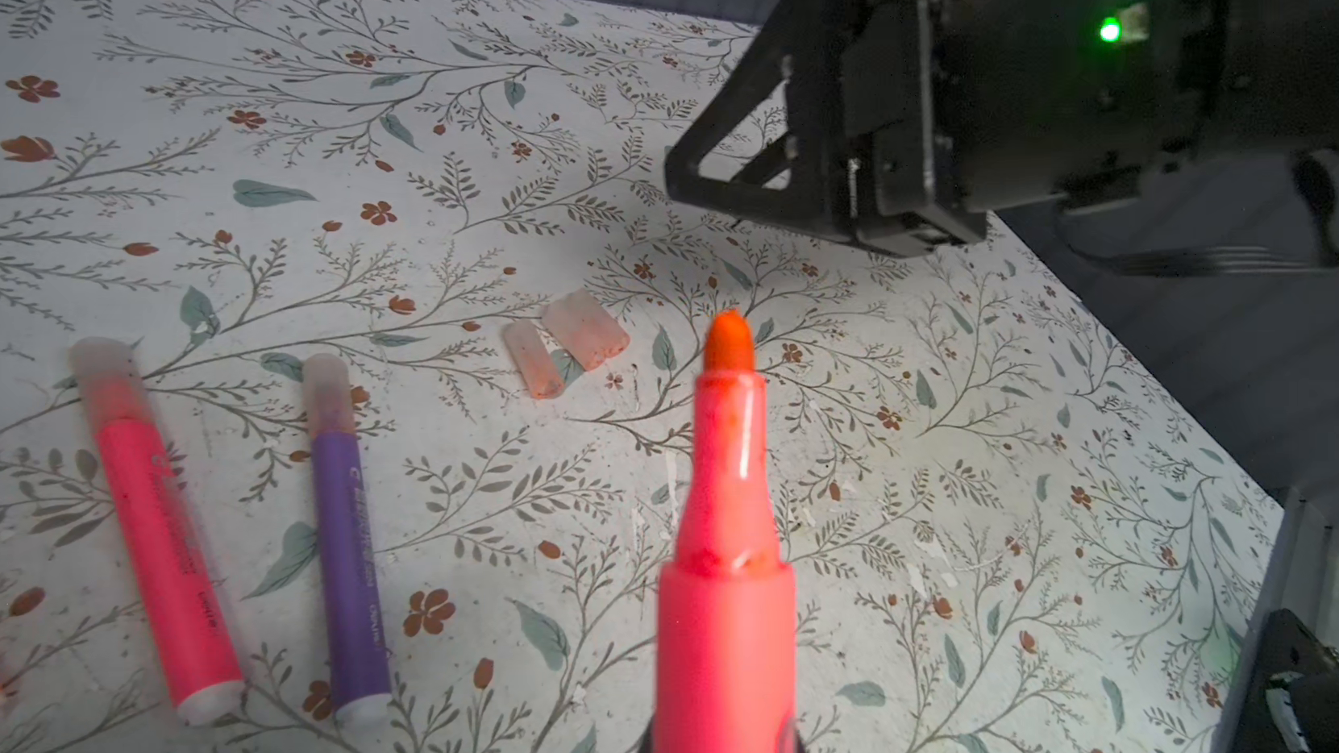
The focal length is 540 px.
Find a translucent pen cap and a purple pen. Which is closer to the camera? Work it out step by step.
Translucent pen cap: at (326, 377), depth ≈ 21.6 cm
Purple pen: at (358, 646), depth ≈ 17.3 cm
Depths: 17.3 < 21.6
Closer: purple pen
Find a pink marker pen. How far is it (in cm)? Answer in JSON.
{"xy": [192, 636], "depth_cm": 15.8}
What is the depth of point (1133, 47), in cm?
13.1
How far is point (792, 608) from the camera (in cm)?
7.9
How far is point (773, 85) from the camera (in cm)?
17.3
